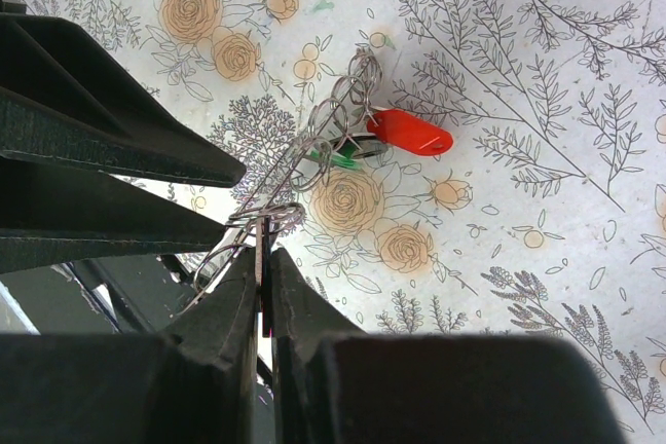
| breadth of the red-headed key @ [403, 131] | 0.016 m |
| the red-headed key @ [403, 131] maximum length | 0.040 m |
